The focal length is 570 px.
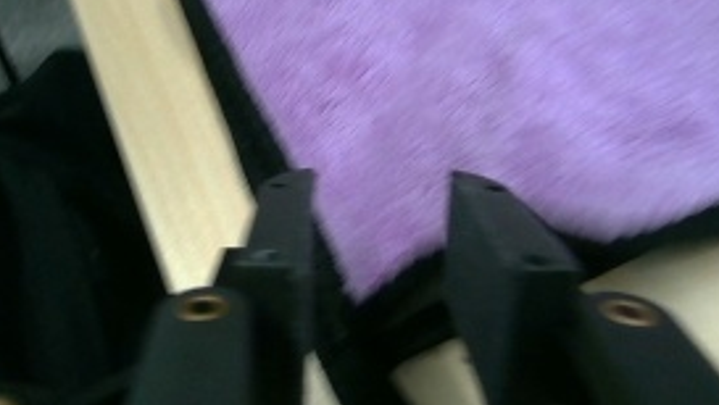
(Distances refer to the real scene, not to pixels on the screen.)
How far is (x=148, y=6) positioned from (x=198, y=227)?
0.11m

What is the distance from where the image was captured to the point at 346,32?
194 mm

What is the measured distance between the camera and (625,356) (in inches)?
2.49

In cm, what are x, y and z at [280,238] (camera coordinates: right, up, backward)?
(-1.1, -0.5, -8.1)

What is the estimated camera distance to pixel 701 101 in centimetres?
16.7

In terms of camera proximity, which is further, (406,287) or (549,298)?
(406,287)

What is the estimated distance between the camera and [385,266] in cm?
14.4

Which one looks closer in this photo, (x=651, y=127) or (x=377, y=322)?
(x=377, y=322)

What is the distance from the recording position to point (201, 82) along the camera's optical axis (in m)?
0.20

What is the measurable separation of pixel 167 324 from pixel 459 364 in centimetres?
9.3

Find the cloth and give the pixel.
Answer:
[580, 27]

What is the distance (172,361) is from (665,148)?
0.477 feet

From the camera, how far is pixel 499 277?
0.252 feet

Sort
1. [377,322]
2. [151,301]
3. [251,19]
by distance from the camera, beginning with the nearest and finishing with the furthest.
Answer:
[377,322] → [251,19] → [151,301]

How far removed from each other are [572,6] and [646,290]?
3.81 inches

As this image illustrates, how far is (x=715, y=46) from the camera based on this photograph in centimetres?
17.6

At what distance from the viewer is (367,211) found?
0.16 m

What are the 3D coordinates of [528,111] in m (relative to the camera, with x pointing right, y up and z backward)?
(0.049, 0.027, -0.170)
